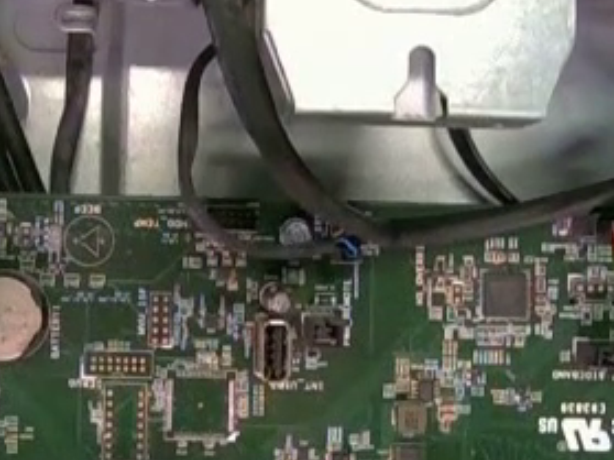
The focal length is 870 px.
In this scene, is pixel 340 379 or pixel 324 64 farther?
pixel 340 379

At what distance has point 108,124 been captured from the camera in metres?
0.224

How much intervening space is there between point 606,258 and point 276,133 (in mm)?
114

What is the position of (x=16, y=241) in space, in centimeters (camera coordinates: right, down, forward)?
(-7.1, 0.3, 20.6)

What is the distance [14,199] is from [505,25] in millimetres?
124

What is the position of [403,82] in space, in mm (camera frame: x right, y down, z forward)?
(14, -22, 136)

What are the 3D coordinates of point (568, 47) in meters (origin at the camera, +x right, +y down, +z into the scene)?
(0.039, -0.028, 0.140)

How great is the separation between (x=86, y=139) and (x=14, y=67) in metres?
0.028

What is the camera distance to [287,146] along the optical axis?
0.496 feet

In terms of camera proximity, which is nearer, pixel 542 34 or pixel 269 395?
pixel 542 34

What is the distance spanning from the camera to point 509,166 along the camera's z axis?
0.237 m

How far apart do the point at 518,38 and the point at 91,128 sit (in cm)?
12.3

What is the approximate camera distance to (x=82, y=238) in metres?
0.208

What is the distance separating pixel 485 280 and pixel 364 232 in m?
0.046

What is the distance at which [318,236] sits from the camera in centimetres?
21.6

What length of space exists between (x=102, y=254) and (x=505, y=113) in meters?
0.109

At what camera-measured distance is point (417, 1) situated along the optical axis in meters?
0.137

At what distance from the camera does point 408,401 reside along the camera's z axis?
21.9cm

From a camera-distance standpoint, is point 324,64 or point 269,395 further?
point 269,395

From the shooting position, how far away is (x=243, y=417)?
0.213m

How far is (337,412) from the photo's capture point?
0.217 m
